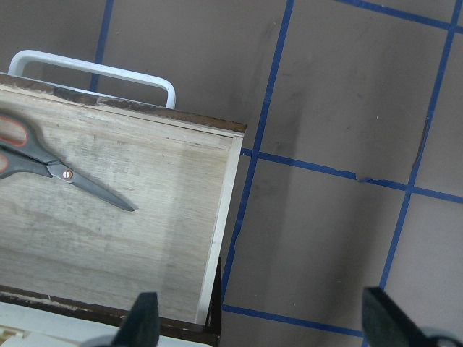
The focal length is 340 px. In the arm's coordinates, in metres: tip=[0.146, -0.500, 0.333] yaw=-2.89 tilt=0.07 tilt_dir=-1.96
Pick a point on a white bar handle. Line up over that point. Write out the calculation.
White bar handle: at (27, 56)
Spot straight below the gripper: (233, 203)
Error right in the image ~ -0.205 m
Error up in the image ~ 0.174 m
Image right, in the arm's axes = (cos(yaw), sin(yaw)) = (cos(-2.89), sin(-2.89)) = (-0.969, -0.249)
Image up, in the arm's axes = (-sin(yaw), cos(yaw)) = (0.249, -0.969)
Move = error right * image right + error up * image up = -0.205 * (-0.969, -0.249) + 0.174 * (0.249, -0.969) = (0.242, -0.118) m
Target = tip + move = (0.146, -0.500) + (0.242, -0.118) = (0.388, -0.618) m
Distance to move = sqrt(0.242**2 + (-0.118)**2) = 0.269 m
Lined up already (within 0.02 m)? 0.269 >= 0.02, so no
